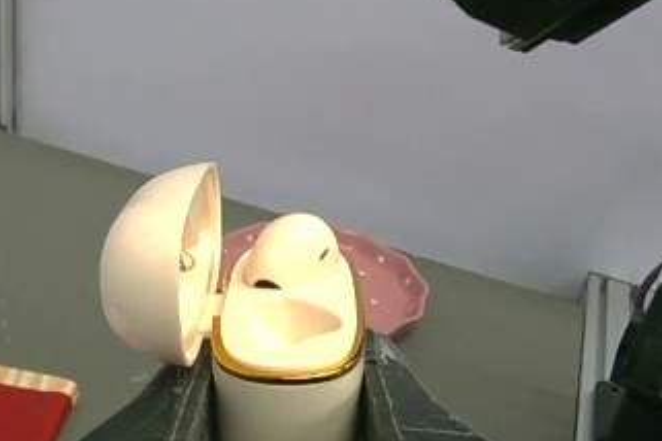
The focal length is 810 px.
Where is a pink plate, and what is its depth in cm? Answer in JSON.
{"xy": [394, 289], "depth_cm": 74.3}
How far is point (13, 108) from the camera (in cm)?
101.3
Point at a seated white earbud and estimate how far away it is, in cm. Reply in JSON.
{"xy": [295, 250], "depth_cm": 13.7}
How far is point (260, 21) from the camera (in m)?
0.859
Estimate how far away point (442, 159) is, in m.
0.851
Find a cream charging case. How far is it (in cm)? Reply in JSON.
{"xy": [285, 343], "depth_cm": 11.9}
